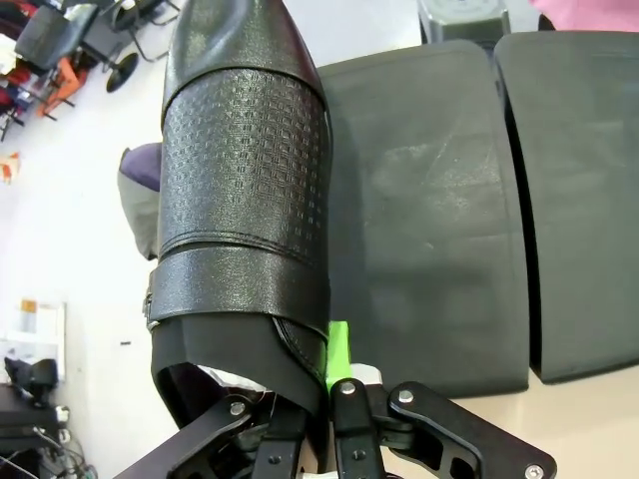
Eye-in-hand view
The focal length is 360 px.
### Compared to the shoe at 245,200, how much farther from the lens is point 454,72?
11 centimetres

### how far away is point 129,84 from the camera in this shot
214 centimetres

### Distance of point 237,244 from the lens?
11 centimetres

### Now find how far point 129,84 is from point 237,244.
268 centimetres

### Estimate the camera's range to point 98,213.
192 centimetres

### From this vantage point, how far off is point 93,152?
211 centimetres

### What is the distance between the camera and point 91,297?
179 centimetres

### So is point 64,46 further from the camera than 80 centimetres, would you say? True or false?
true

